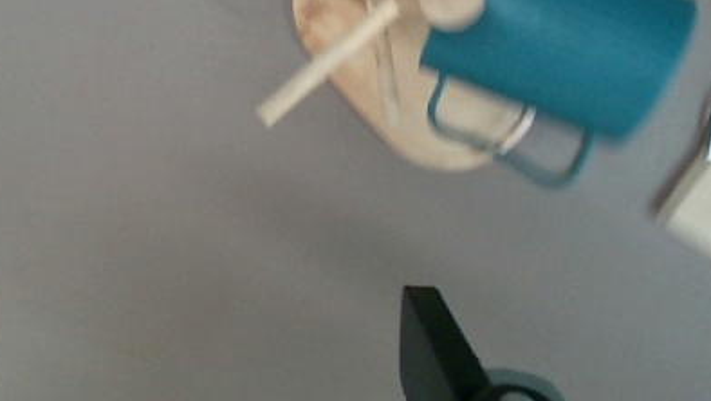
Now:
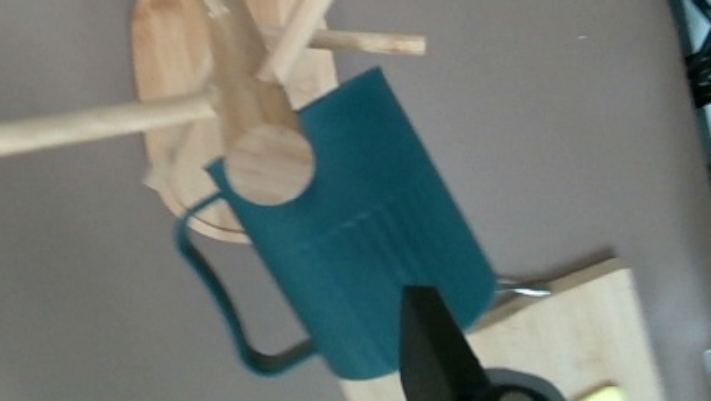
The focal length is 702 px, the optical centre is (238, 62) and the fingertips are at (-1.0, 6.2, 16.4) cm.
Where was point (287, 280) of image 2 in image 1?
[529, 92]
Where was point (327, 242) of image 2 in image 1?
[533, 37]
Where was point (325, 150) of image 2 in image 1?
out of view
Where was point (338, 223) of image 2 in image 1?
[532, 17]
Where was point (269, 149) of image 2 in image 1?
out of view
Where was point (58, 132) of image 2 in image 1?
[306, 80]
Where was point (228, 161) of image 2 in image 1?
[422, 7]
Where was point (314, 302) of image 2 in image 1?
[559, 91]
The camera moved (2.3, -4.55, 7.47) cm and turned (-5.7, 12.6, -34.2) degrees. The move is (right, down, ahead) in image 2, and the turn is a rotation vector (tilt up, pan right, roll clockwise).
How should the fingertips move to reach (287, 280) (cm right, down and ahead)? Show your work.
In image 1: (529, 92)
Lens distortion: small
Without the rotation = (529, 92) rotated by (5.7, -12.6, 34.2) degrees = (325, 131)
Disparity in y = 131 - 280 = -149 px
Pixels from centre = 131 - 62 = 69 px
Depth = (focal length * move down - pixels from centre * move ahead) / disparity = (702 * (-4.55) - 69 * 7.47) / (-149) = (-3194.1 - 515.43) / (-149) = -3709.53 / (-149) = 24.9 cm
Right of the camera = (x - centre x) * depth / focal length = (287 - 238) * 24.9 / 702 = 1.7 cm
Down from the camera = (y - centre y) * depth / focal length = (280 - 62) * 24.9 / 702 = 7.7 cm
Offset = (right, down, depth) - fingertips = (1.7, 7.7, 24.9) - (-1.0, 6.2, 16.4) = (2.7, 1.5, 8.5) cm
Would the fingertips close on that exact spot? no
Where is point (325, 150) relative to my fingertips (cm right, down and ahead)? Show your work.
In image 1: out of view, so can't triangulate
Depth ≈ 24.0 cm
Right of the camera = (x - centre x) * depth / focal length = (325 - 238) * 24.0 / 702 = 3.0 cm
Down from the camera = (y - centre y) * depth / focal length = (150 - 62) * 24.0 / 702 = 3.0 cm
Offset = (right, down, depth) - fingertips = (3.0, 3.0, 24.0) - (-1.0, 6.2, 16.4) = (4.0, -3.2, 7.6) cm
Would the fingertips close on that exact spot? no
